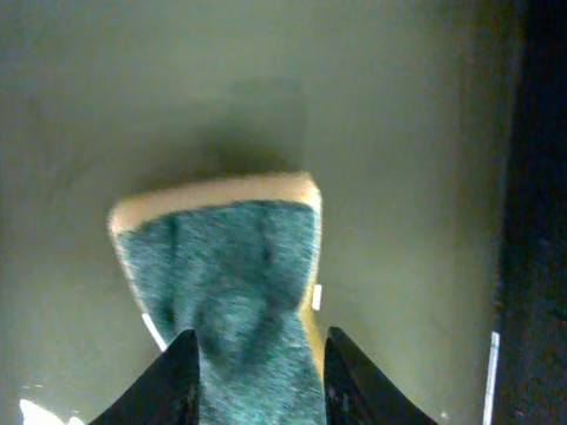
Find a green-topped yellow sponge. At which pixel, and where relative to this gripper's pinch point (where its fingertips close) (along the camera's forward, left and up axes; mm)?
(222, 260), offset (9, 11, 21)

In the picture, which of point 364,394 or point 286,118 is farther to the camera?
point 286,118

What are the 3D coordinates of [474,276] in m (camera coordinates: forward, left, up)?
(0.127, -0.062, -0.021)

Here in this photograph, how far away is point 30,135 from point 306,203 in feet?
0.27

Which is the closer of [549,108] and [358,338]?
[549,108]

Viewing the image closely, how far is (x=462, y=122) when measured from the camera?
0.384ft

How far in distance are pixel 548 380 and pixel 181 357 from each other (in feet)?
0.34

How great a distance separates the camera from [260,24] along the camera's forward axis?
107 mm

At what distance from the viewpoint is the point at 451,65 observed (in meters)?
0.11

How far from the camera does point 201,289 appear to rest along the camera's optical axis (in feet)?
0.34

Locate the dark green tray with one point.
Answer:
(418, 177)

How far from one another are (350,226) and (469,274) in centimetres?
4.3

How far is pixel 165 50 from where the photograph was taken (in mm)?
107

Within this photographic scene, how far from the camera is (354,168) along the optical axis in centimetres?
11.8

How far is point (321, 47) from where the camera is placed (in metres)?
0.11

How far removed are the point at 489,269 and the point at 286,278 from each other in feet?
0.23

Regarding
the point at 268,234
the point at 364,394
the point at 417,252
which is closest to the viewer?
the point at 364,394

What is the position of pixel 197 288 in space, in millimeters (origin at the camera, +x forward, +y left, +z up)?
(105, 24, -21)

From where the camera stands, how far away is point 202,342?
107 mm
